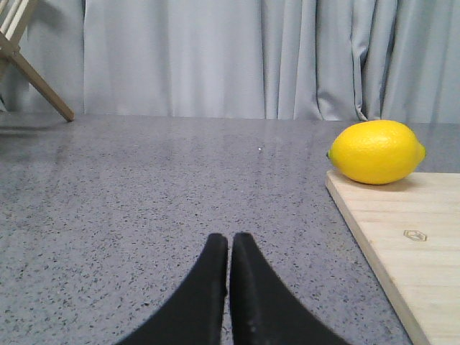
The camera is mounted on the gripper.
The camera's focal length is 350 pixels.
Give me the depth of the lemon.
1: 17.3 cm 2: 34.4 cm
2
Do I correct left or right to get aligned with the lemon?
1: right 2: left
1
